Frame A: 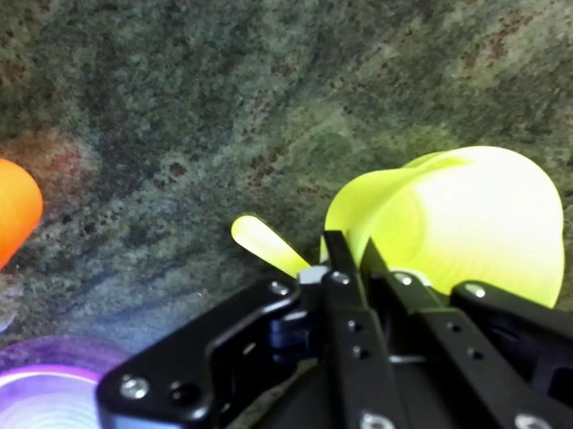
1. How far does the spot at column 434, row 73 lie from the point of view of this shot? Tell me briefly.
28.8 centimeters, roughly.
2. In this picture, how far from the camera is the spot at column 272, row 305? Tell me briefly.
It's 11.3 centimeters away.
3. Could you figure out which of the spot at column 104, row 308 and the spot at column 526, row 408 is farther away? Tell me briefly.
The spot at column 104, row 308, I'd say.
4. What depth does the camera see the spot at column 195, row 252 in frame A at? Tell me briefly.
Somewhere near 31.2 centimeters.
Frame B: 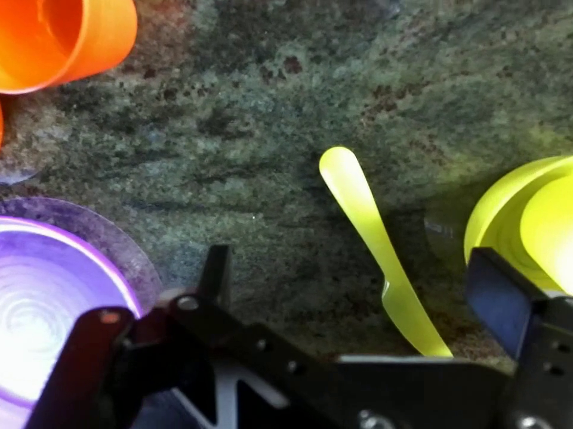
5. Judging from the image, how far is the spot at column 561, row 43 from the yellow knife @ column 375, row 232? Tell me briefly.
I'd say 14.4 centimeters.
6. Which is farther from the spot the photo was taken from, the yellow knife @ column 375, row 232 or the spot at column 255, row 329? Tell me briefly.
My answer is the yellow knife @ column 375, row 232.
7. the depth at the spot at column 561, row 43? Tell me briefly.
The camera is 24.6 centimeters from the spot at column 561, row 43.
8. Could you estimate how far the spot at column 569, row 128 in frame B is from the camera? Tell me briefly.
The camera is 25.9 centimeters from the spot at column 569, row 128 in frame B.
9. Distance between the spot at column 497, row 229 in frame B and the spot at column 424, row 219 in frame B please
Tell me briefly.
Roughly 4.3 centimeters.
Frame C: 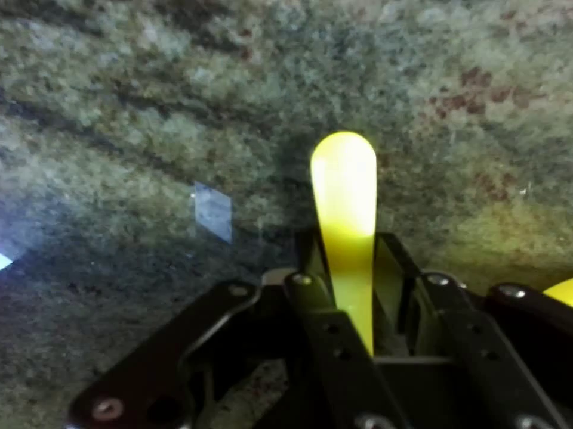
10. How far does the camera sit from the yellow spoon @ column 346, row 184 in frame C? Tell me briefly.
Roughly 14.8 centimeters.
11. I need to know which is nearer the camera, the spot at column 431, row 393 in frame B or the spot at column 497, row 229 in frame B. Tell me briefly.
That would be the spot at column 431, row 393 in frame B.
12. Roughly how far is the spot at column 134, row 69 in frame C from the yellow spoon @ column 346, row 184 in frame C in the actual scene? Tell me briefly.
I'd say 8.2 centimeters.
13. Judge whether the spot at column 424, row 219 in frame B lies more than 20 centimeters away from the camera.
Yep
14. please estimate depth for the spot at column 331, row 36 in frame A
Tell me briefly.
The depth is 27.4 centimeters.
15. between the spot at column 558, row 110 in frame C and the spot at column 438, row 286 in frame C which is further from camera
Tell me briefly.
Probably the spot at column 558, row 110 in frame C.
